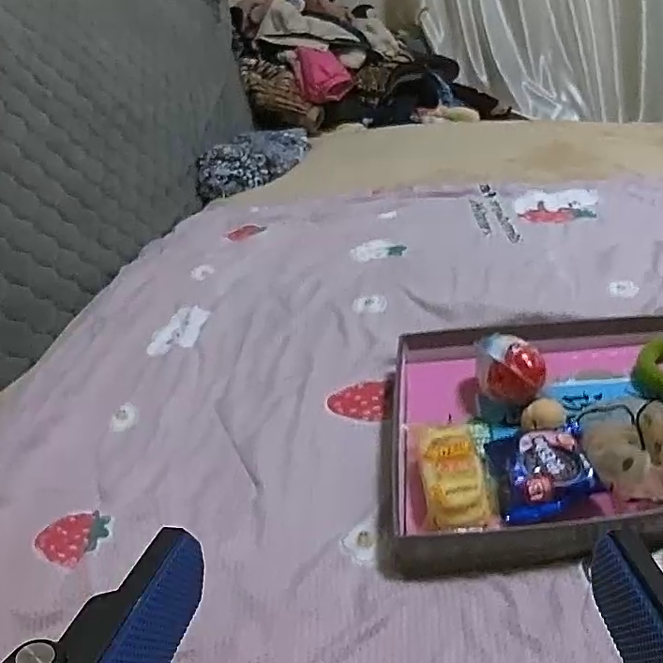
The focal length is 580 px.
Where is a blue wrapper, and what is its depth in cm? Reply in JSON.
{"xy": [540, 471], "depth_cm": 36.6}
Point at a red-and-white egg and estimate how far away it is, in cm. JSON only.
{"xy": [510, 370], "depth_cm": 42.8}
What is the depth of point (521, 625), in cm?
30.2
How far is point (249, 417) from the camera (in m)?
0.478
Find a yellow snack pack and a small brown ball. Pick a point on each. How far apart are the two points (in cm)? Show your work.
Yellow snack pack: at (457, 478), depth ≈ 36.3 cm
Small brown ball: at (544, 414), depth ≈ 41.0 cm
Difference across the image ≈ 7.7 cm
Depth difference = 41.0 − 36.3 = 4.7 cm
Distance = √(difference across the image² + depth difference²) = √(7.7² + 4.7²) = 9.0 cm
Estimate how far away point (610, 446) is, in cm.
35.8
